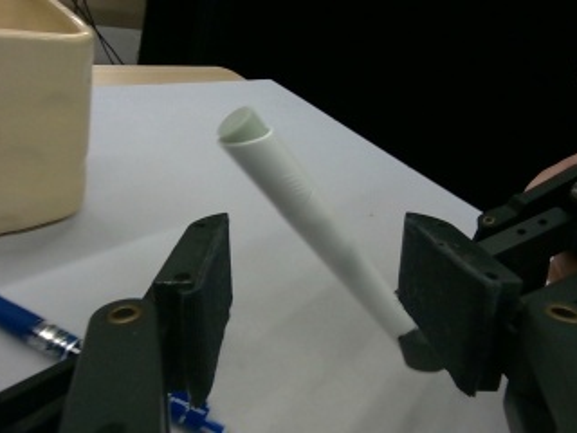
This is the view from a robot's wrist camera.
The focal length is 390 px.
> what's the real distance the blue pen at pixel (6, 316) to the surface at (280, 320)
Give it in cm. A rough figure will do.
Close to 14 centimetres.
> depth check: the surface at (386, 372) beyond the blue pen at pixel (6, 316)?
Yes.
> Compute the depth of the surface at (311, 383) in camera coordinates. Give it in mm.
I'd estimate 208 millimetres.
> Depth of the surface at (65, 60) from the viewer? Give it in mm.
Maybe 174 millimetres.
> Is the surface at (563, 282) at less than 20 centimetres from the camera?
Yes.
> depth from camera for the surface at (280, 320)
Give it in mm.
235 millimetres or so.
